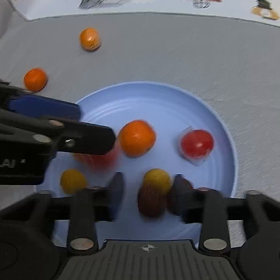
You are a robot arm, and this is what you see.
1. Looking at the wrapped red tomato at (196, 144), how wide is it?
Approximately 0.035 metres.
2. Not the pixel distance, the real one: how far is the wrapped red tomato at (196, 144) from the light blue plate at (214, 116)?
0.038 metres
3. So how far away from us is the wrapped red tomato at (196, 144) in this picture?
That's 0.210 metres.
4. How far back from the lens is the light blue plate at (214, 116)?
Maybe 0.225 metres.
